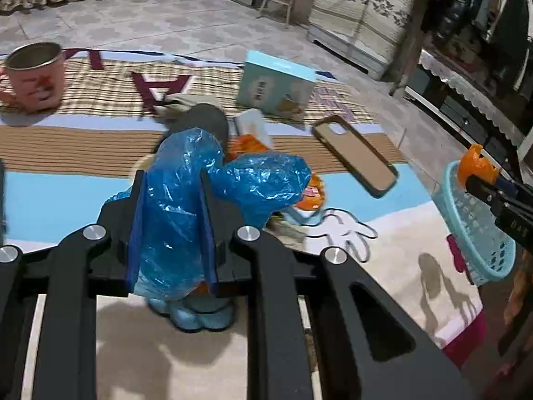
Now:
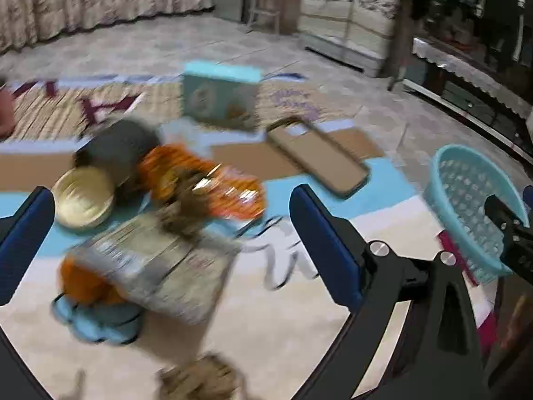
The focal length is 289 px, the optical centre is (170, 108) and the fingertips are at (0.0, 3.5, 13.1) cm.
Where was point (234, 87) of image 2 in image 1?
[292, 83]
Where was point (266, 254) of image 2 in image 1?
[326, 241]
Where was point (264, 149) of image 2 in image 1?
[314, 144]
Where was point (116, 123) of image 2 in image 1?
[194, 107]
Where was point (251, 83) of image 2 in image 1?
[310, 81]
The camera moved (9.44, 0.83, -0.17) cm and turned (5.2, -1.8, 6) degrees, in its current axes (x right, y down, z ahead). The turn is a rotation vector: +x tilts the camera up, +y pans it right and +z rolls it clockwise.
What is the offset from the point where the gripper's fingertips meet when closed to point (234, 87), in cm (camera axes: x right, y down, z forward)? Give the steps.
Match in image 1: (292, 83)
Lens distortion: too large to triangulate
Estimated depth ~ 37.1 cm
Right of the camera ~ 8.4 cm
Down from the camera ~ -2.7 cm
From the fingertips = (right, down, depth) - fingertips = (8.4, -2.7, 37.1) - (0.0, 3.5, 13.1) = (8.4, -6.2, 24.0) cm
Between the fingers? no
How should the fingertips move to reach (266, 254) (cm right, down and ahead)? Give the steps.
Match in image 1: (326, 241)
Lens distortion: too large to triangulate
Estimated depth ~ 21.9 cm
Right of the camera ~ 8.4 cm
Down from the camera ~ 12.8 cm
From the fingertips = (right, down, depth) - fingertips = (8.4, 12.8, 21.9) - (0.0, 3.5, 13.1) = (8.4, 9.3, 8.8) cm
Between the fingers? no
